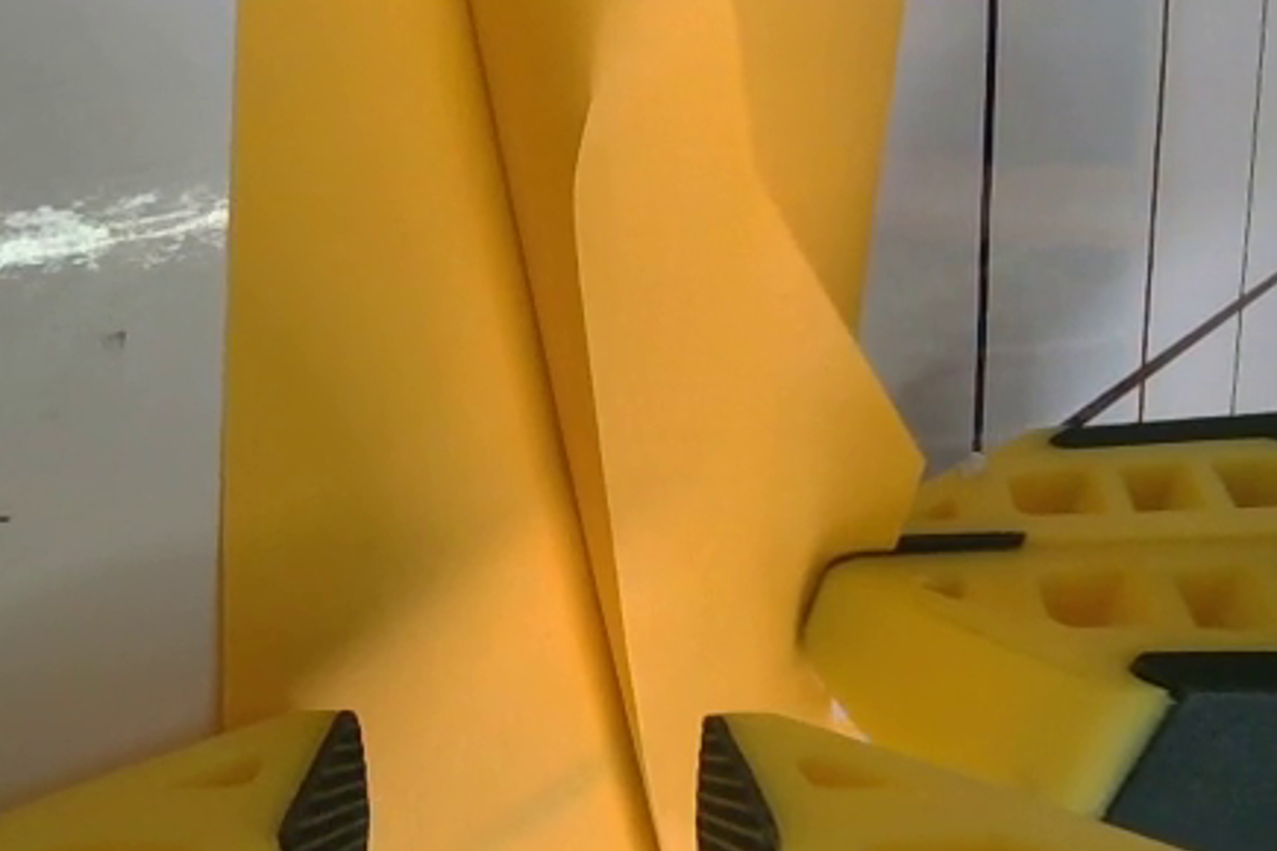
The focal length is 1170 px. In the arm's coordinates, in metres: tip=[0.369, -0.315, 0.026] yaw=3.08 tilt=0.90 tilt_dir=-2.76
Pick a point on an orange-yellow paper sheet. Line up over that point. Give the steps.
Orange-yellow paper sheet: pixel (562, 429)
Spot straight below the gripper: (396, 706)
Error right in the image ≈ 0.022 m
Error up in the image ≈ 0.022 m
Image right, in the arm's axes = (cos(yaw), sin(yaw)) = (cos(3.08), sin(3.08)) = (-0.998, 0.062)
Image up, in the arm's axes = (-sin(yaw), cos(yaw)) = (-0.062, -0.998)
Move = error right * image right + error up * image up = 0.022 * (-0.998, 0.062) + 0.022 * (-0.062, -0.998) = (-0.023, -0.021) m
New position = tip + move = (0.369, -0.315) + (-0.023, -0.021) = (0.346, -0.336) m
Distance to move = sqrt((-0.023)^2 + (-0.021)^2) = 0.031 m
Lined up already (within 0.02 m)? 0.031 >= 0.02, so no
